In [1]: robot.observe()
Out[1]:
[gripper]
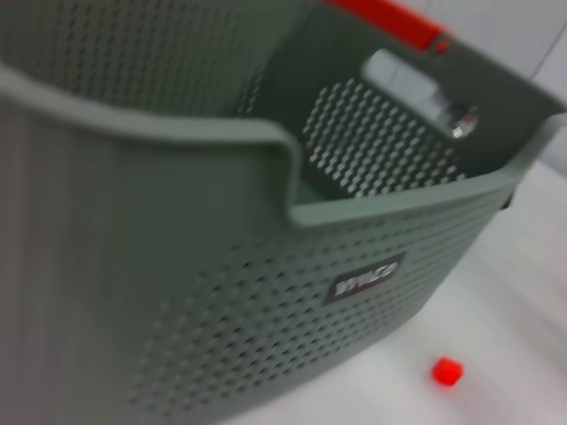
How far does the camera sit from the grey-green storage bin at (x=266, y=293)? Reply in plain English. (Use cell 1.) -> 22.1 centimetres, roughly.
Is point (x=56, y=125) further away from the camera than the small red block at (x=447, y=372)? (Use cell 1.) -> nope
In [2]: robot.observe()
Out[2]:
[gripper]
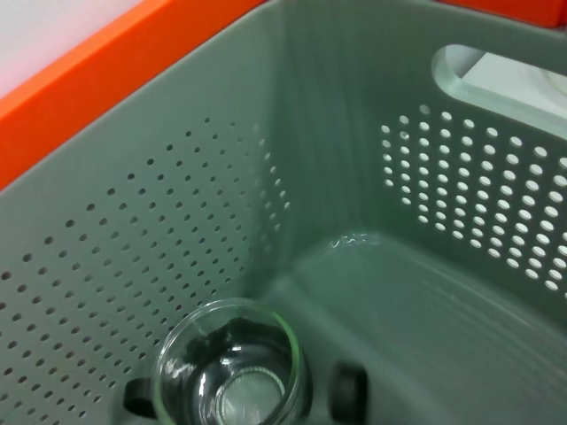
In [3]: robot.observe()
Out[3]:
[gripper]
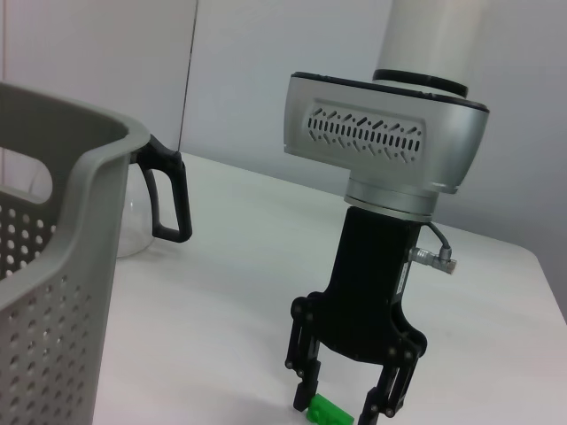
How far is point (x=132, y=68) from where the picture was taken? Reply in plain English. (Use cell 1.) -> Its depth is about 40.8 centimetres.
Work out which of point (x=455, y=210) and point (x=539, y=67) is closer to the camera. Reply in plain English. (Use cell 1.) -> Point (x=455, y=210) is in front.
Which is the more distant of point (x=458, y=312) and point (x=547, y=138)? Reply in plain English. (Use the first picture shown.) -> Point (x=458, y=312), I'd say.
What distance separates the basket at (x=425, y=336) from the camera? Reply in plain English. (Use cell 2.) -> 29.4 centimetres or so.
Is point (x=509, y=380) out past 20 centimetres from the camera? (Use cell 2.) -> yep
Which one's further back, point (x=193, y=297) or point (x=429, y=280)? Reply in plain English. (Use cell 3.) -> Point (x=429, y=280) is the farther one.
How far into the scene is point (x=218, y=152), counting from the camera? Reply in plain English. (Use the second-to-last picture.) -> Maybe 24.6 centimetres.
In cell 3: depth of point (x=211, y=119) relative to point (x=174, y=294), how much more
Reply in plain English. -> Point (x=211, y=119) is farther by 40.5 centimetres.
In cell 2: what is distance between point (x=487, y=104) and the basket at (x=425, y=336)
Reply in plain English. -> They're about 13.5 centimetres apart.
